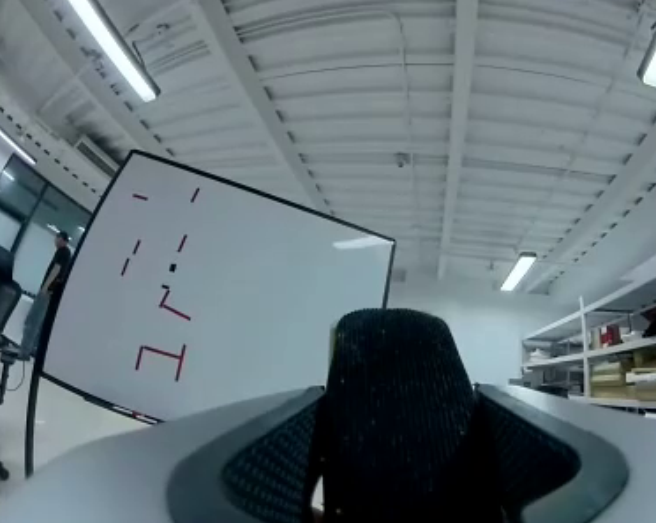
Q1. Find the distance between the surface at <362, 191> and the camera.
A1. around 302 centimeters

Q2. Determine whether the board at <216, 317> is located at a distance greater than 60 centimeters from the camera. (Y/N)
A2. Y

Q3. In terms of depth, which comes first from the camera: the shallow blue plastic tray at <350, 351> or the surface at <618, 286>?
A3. not in the image

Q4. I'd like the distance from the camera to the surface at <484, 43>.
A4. around 116 centimeters

